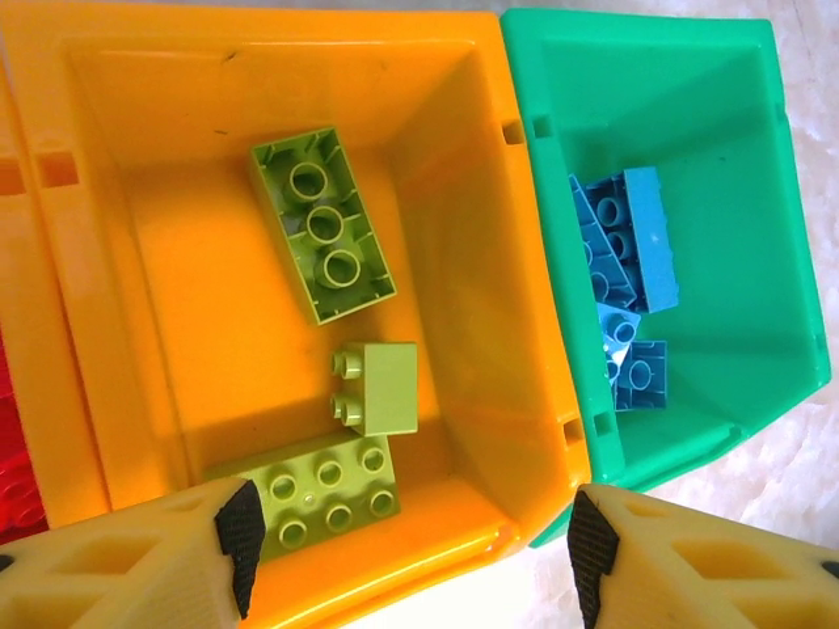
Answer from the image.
Question: Are my fingertips within 100 mm of the green bin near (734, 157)? Reply YES or NO.
Answer: NO

